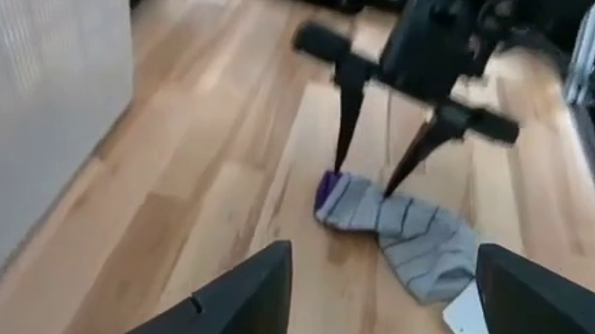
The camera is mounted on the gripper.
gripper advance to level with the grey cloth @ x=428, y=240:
8.3 inches
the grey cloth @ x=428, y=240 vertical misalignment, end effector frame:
3.8 inches down
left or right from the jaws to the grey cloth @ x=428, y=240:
right
